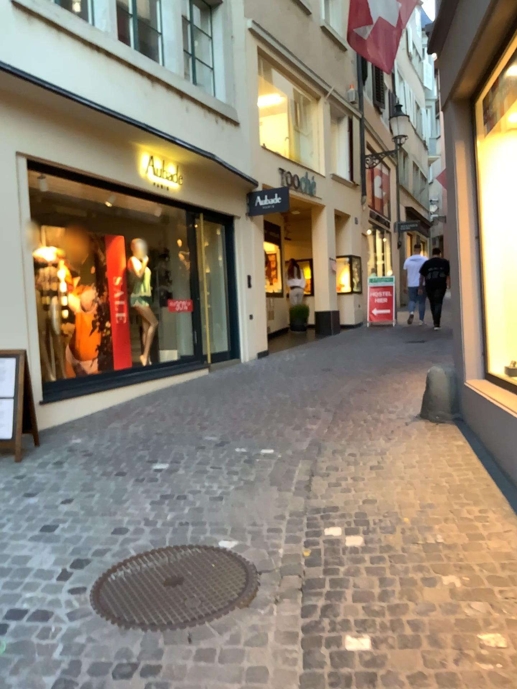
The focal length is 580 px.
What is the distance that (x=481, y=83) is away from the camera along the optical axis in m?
3.96

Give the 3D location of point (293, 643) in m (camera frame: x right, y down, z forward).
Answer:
(0.13, 1.12, 2.12)

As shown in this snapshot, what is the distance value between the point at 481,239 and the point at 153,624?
369 cm

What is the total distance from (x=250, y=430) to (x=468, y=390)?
1.81m

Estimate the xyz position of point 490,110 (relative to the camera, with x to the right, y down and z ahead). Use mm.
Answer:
(1632, -1590, 4070)

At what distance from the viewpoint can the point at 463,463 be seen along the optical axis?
3852 millimetres

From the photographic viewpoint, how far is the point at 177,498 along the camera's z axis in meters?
3.52

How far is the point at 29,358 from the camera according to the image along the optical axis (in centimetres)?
457

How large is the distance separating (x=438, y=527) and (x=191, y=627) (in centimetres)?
137

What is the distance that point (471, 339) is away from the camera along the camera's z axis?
15.5 feet

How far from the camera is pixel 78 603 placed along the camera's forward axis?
2.42 m

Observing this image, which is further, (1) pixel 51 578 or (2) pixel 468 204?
(2) pixel 468 204

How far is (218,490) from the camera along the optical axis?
3643mm

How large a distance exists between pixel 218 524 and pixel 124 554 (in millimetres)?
541

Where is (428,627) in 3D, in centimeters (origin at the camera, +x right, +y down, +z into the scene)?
(63, 107, 214)

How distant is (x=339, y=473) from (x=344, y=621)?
5.43 ft

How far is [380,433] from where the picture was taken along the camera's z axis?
4707mm

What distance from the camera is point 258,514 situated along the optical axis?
3266 mm

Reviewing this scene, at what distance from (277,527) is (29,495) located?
5.24 feet
